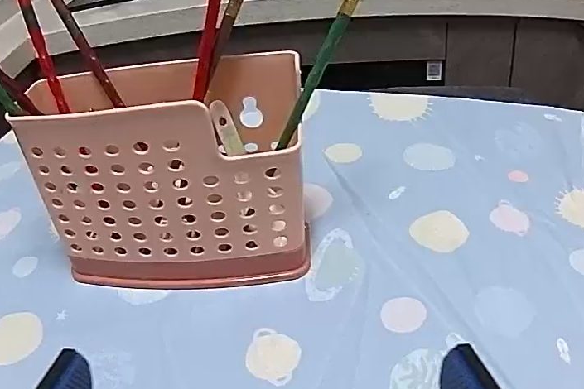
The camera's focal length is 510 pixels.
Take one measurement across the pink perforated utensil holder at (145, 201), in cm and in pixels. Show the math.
True span ≈ 16.0 cm
Edges: (151, 64), (169, 288)
Span in pixels = √((169 − 151)² + (288 − 64)²) = 225 px
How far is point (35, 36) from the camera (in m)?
0.320
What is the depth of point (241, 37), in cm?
75.7
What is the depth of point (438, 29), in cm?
73.6
